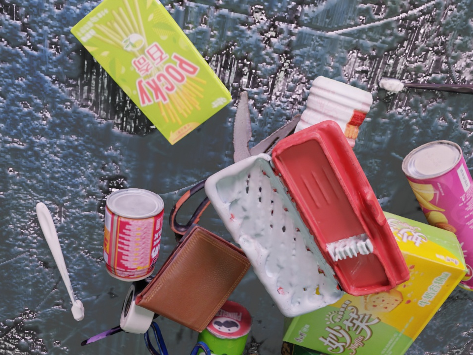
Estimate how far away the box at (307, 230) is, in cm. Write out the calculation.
Opposite edges: (282, 138), (361, 295)
Real size parallel to the image plane ≈ 18.8 cm
Apparent size = √((361 - 282)² + (295 - 138)²) = 176 px
Focal length ≈ 450 px
Distance = focal length × real size / apparent size = 450 × 18.8 / 176 = 48.1 cm
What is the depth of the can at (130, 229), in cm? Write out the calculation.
Opposite edges: (136, 188), (128, 281)
Real size parallel to the image plane ≈ 11.1 cm
Apparent size = √((136 - 128)² + (281 - 188)²) = 93 px
Distance = focal length × real size / apparent size = 450 × 11.1 / 93 = 53.7 cm
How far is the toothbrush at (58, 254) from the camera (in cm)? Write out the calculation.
Opposite edges: (39, 202), (81, 320)
Real size parallel to the image plane ≈ 15.9 cm
Apparent size = √((81 - 39)² + (320 - 202)²) = 125 px
Distance = focal length × real size / apparent size = 450 × 15.9 / 125 = 57.2 cm
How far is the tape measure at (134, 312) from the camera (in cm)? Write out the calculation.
Opposite edges: (144, 280), (132, 333)
Real size parallel to the image plane ≈ 7.1 cm
Apparent size = √((144 - 132)² + (333 - 280)²) = 54 px
Distance = focal length × real size / apparent size = 450 × 7.1 / 54 = 59.2 cm
